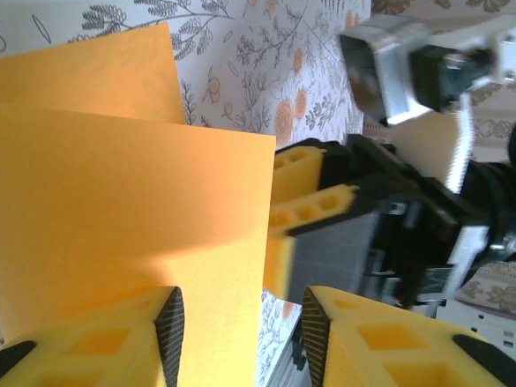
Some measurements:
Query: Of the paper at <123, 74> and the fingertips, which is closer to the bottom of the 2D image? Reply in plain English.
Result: The fingertips are nearer the bottom of the 2D image than the paper at <123, 74>.
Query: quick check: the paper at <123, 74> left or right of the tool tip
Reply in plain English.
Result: That's left.
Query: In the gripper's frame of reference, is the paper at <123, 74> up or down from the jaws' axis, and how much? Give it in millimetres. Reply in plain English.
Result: I'd say 49 mm up.
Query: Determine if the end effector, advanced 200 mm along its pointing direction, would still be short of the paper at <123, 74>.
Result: No.
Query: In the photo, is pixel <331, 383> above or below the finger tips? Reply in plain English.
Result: Pixel <331, 383> appears below the finger tips in the photo.
